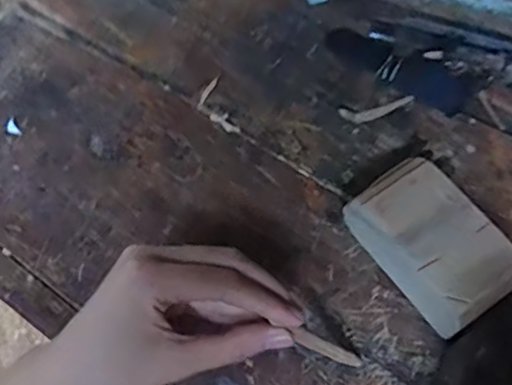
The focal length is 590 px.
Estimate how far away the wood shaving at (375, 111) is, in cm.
42.6
